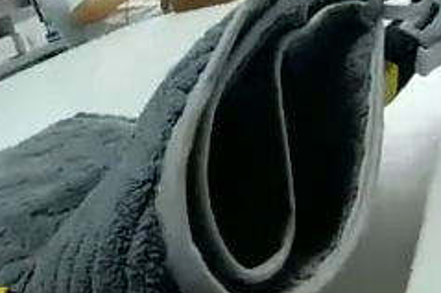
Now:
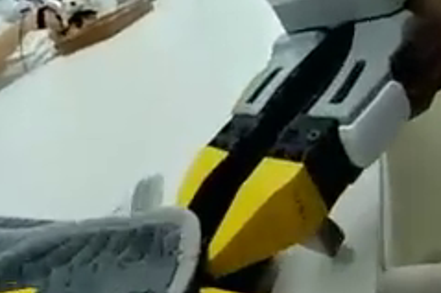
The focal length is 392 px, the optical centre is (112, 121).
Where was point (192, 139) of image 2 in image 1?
hidden
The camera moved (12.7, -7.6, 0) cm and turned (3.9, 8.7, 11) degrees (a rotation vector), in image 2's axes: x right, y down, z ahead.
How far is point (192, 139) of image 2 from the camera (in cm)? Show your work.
In image 1: hidden, so can't triangulate
Depth ≈ 32.7 cm
